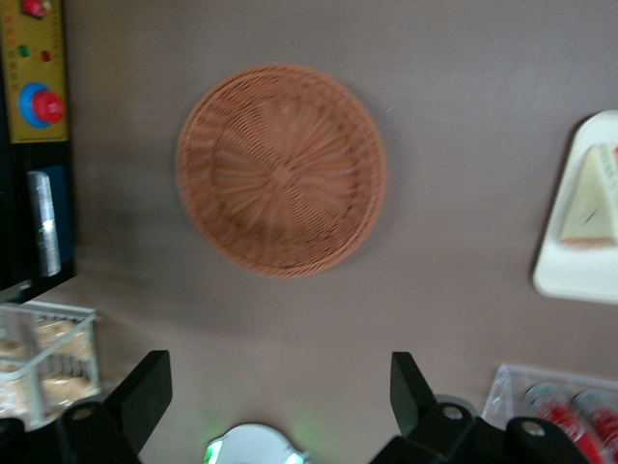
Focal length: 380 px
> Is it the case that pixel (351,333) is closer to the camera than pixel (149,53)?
No.
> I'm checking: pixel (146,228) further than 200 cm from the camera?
No.
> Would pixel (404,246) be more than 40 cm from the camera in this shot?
Yes.
